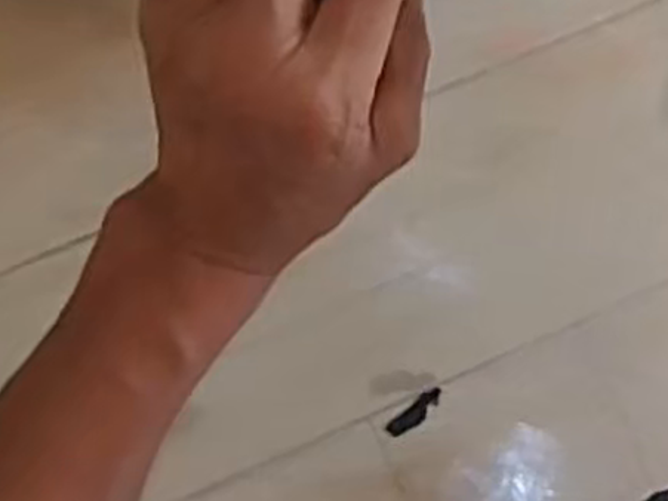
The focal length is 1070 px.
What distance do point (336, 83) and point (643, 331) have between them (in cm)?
102.5

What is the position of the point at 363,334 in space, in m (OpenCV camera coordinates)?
(0.038, 0.101, 1.298)

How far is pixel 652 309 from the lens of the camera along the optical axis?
1264 millimetres

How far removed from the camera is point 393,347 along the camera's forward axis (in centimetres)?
130.1

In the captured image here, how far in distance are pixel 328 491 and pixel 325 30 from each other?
1.01 metres

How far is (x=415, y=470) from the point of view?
1.28 meters

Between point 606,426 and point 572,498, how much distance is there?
9.9cm

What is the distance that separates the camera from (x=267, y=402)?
128.6 cm

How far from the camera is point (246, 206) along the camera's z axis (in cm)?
34.8

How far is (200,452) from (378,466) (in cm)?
20.6

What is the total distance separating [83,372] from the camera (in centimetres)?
36.3

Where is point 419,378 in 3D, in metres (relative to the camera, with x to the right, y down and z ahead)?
(0.105, 0.157, 1.303)

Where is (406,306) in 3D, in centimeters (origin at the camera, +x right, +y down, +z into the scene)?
(8.9, 6.8, 129.9)

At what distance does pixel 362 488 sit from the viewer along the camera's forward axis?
1268 millimetres

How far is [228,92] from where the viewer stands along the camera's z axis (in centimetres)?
33.2

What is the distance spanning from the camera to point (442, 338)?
1.30m

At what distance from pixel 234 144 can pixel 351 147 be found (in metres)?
0.04
